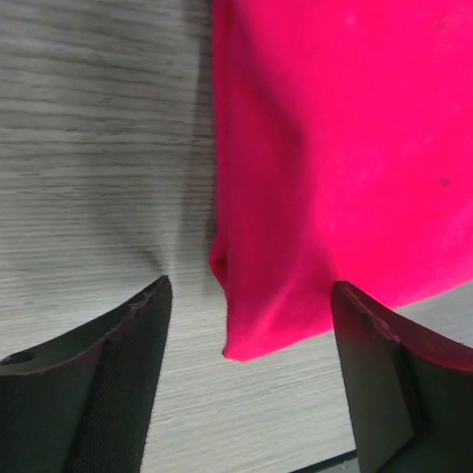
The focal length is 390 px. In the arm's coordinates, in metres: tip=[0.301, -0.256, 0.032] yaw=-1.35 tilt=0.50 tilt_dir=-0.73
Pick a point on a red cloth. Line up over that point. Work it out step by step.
Red cloth: at (396, 137)
Going straight down, the gripper lands at: (254, 285)
Offset right in the image ≈ 0.059 m
Offset up in the image ≈ 0.050 m
Image right, in the arm's axes = (cos(yaw), sin(yaw)) = (cos(-1.35), sin(-1.35)) = (0.219, -0.976)
Image up, in the arm's axes = (-sin(yaw), cos(yaw)) = (0.976, 0.219)
Move = offset right * image right + offset up * image up = 0.059 * (0.219, -0.976) + 0.050 * (0.976, 0.219) = (0.062, -0.047) m
Goal = tip + move = (0.301, -0.256) + (0.062, -0.047) = (0.363, -0.303) m
Distance to move = sqrt(0.062^2 + (-0.047)^2) = 0.078 m
Lined up before moving (within 0.02 m)? 0.078 >= 0.02, so no
